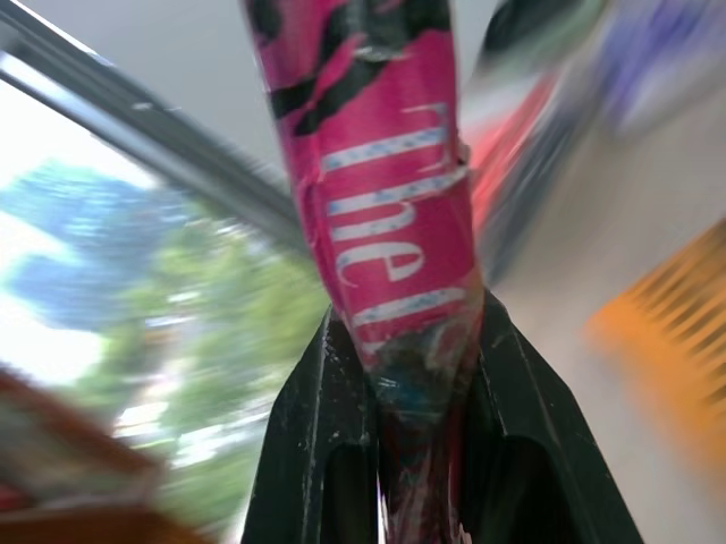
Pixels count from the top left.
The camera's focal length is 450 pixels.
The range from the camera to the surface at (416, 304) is 5.8 cm.
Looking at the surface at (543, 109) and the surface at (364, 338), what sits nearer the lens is the surface at (364, 338).
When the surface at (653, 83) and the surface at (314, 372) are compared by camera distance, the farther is the surface at (653, 83).
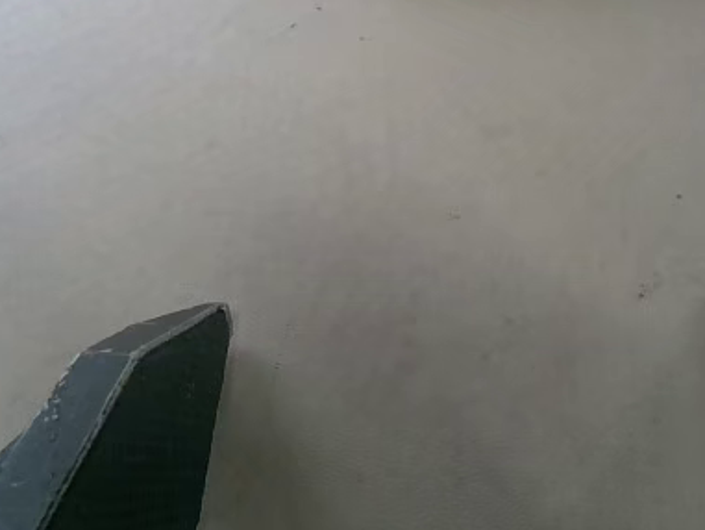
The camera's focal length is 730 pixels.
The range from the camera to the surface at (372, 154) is 12.5 cm.
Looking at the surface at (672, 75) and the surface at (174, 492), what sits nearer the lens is the surface at (174, 492).
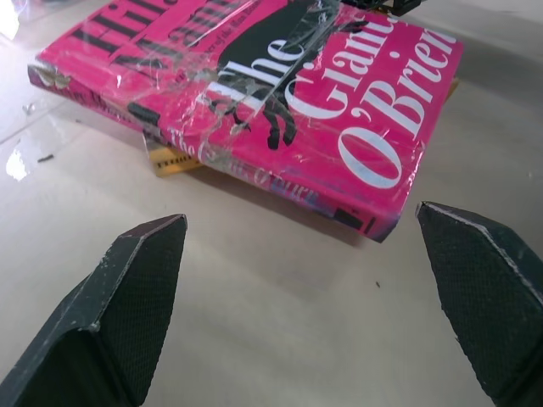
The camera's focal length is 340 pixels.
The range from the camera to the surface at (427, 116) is 16.4 cm.
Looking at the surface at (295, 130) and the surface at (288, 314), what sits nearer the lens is the surface at (288, 314).
